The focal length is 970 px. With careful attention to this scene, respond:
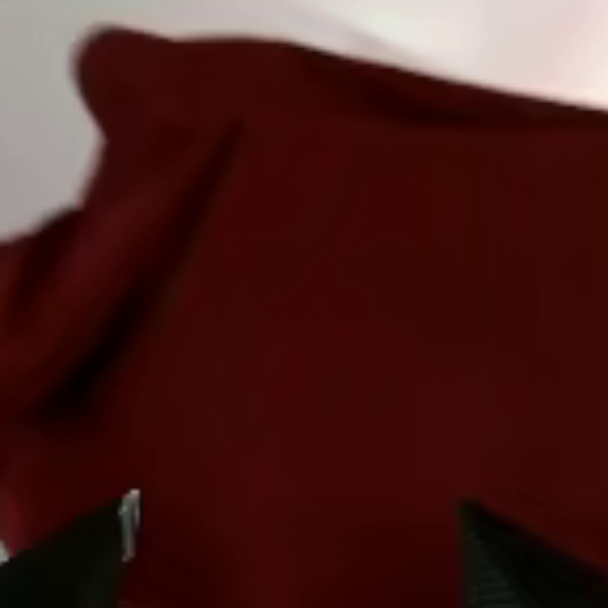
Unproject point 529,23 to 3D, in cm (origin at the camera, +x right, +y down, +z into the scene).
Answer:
(6.2, -7.6, 27.5)

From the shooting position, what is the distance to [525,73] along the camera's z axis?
0.275 meters

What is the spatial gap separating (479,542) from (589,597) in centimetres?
2.6

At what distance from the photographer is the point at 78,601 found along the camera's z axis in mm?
131

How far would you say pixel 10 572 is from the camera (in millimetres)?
129

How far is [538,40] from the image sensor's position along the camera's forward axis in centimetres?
27.3

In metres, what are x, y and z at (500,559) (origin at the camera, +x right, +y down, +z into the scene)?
(0.029, 0.037, 0.139)

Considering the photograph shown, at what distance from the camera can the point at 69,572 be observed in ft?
0.425

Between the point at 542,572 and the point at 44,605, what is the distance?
2.64 inches

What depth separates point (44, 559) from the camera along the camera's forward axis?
0.132m

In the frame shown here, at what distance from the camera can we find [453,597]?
267mm

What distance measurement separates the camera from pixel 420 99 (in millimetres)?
301

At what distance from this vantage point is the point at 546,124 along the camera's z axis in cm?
27.1

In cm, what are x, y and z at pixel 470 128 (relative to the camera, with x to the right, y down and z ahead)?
(4.8, -5.1, 28.9)
